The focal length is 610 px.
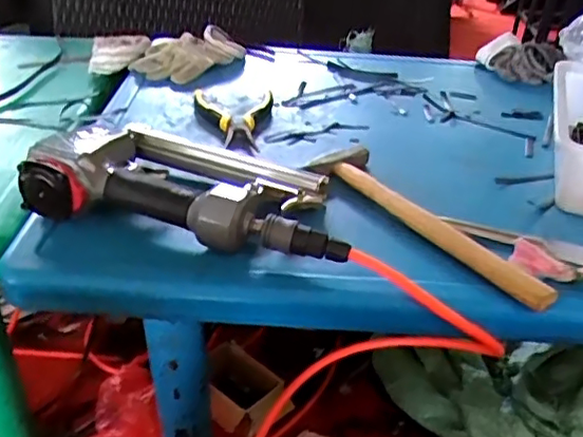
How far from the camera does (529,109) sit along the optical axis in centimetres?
85.1

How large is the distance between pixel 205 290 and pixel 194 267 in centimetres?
3.1

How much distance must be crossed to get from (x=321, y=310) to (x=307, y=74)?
1.768 feet

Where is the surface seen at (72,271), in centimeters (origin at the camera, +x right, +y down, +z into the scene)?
(-18.0, 4.4, 50.1)

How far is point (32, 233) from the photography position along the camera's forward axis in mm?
529

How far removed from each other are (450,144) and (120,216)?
1.312 ft

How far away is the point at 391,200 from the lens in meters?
0.59

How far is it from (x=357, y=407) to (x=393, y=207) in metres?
0.63

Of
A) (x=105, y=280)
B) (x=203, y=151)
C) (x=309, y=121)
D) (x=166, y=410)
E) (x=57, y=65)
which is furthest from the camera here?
(x=57, y=65)

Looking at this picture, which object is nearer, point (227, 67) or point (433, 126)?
point (433, 126)

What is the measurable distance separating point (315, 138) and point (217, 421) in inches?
17.45

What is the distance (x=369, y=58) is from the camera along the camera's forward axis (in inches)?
38.60

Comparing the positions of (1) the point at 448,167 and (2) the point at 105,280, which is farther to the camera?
(1) the point at 448,167

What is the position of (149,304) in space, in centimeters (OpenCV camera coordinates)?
(-11.4, 6.9, 49.2)

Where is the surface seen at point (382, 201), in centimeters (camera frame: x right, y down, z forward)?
(8.9, -1.7, 59.5)

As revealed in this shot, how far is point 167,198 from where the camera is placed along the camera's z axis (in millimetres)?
522

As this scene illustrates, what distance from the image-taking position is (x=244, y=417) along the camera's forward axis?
0.90 m

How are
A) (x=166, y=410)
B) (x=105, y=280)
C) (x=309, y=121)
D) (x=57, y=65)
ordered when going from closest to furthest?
(x=105, y=280) < (x=166, y=410) < (x=309, y=121) < (x=57, y=65)

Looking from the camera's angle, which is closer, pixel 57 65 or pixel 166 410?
pixel 166 410

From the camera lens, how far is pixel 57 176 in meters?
0.51

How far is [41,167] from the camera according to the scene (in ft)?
1.68

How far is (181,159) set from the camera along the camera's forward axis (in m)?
0.62

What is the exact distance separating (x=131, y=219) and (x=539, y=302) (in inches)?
14.06
